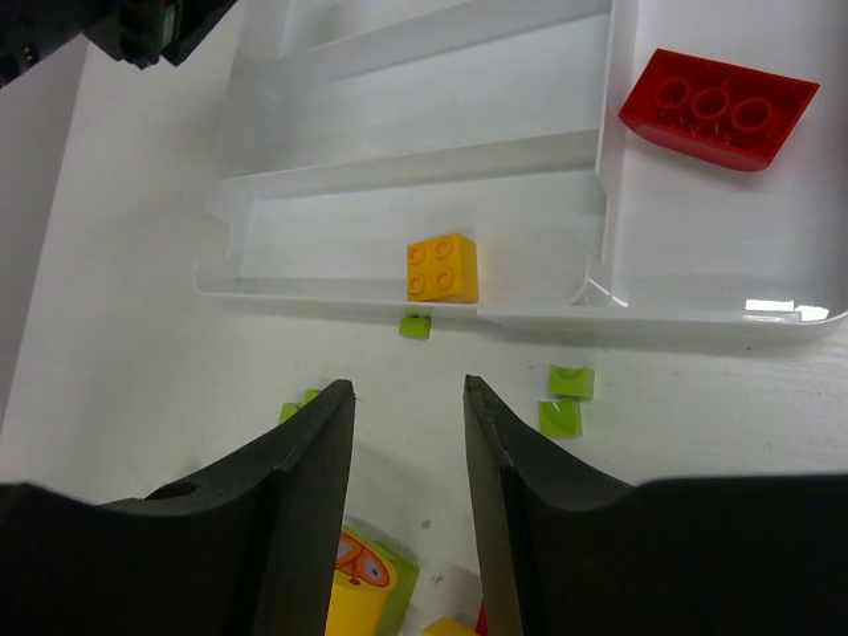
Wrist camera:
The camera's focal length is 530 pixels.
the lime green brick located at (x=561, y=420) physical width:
18 millimeters.
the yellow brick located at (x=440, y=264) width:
35 millimeters.
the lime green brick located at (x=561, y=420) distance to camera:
231 millimeters.
